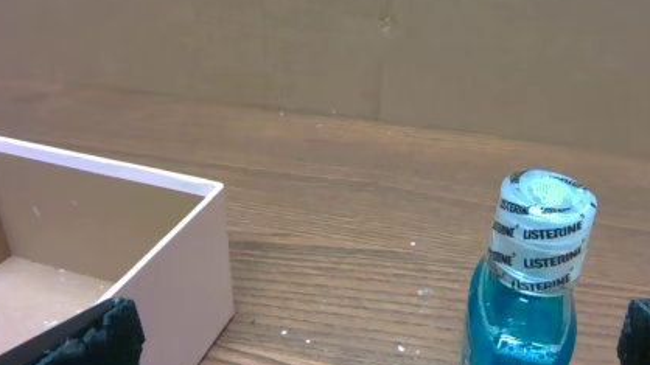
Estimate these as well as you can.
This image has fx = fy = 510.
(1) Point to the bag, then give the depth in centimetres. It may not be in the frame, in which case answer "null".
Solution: null
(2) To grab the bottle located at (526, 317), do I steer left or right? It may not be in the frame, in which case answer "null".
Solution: Looks like right.
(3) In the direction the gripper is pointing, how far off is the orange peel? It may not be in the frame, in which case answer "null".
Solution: null
